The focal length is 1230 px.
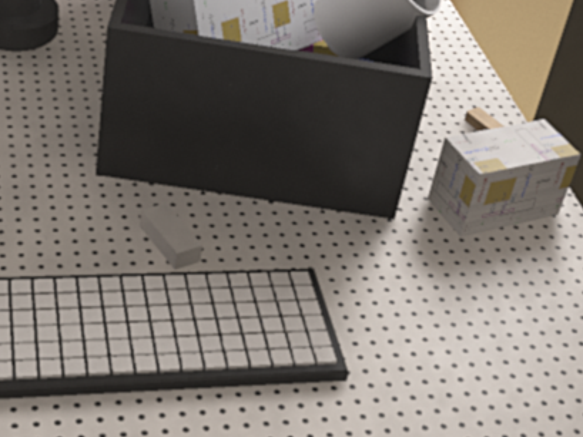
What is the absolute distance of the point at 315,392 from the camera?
1030mm

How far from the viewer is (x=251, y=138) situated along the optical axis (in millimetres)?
1172

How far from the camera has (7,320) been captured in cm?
101.4

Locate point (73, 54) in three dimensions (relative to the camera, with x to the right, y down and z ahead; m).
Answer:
(-0.244, -0.183, 1.367)

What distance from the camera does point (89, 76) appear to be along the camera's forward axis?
1.34 metres

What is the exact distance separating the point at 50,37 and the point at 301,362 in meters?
0.54

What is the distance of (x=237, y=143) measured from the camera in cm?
117.5

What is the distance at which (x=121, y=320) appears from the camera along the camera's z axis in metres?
1.03

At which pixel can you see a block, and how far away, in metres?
[481, 120], 1.369 metres

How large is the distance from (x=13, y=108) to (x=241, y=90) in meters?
0.28

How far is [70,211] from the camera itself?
1159 mm

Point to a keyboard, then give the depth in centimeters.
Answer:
(153, 332), 103.4 centimeters

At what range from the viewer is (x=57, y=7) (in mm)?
1376

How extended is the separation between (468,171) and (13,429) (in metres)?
0.50

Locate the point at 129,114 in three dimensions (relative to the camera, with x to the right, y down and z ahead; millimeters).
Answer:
(-154, -99, 1160)
